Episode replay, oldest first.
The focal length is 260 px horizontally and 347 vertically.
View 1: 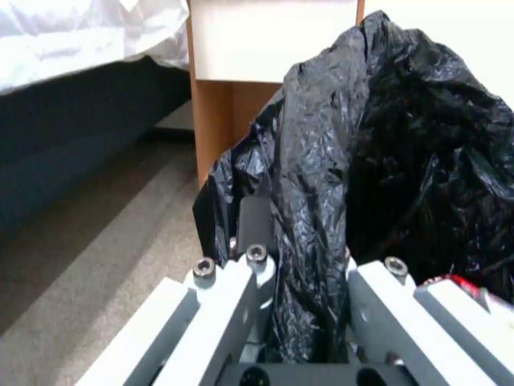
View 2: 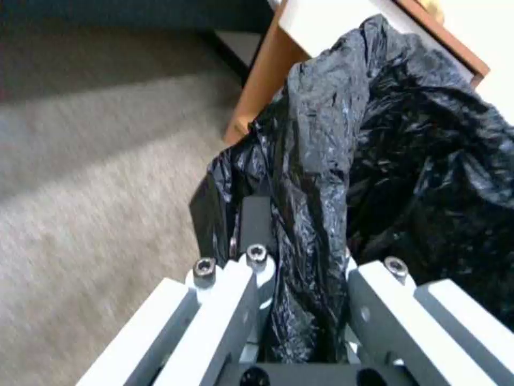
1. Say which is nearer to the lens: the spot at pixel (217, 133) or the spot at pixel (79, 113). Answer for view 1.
the spot at pixel (79, 113)
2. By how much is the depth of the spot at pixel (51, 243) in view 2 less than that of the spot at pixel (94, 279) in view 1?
200mm
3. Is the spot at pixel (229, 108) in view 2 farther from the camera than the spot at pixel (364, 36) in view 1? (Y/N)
Y
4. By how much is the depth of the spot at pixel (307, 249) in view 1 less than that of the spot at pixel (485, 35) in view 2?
634mm
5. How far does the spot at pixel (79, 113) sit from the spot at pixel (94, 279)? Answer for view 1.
269mm
